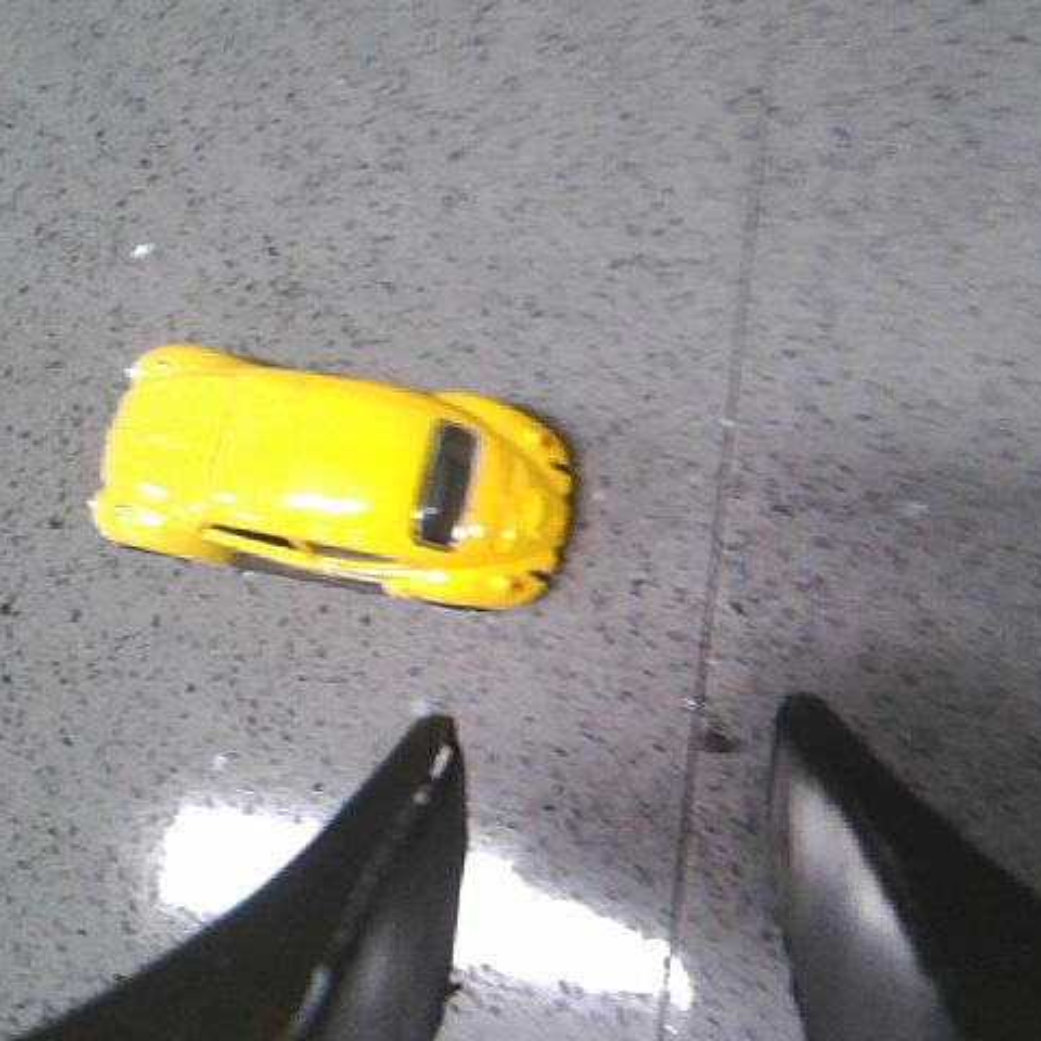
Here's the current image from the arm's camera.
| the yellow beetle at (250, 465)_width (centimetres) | 4.2 |
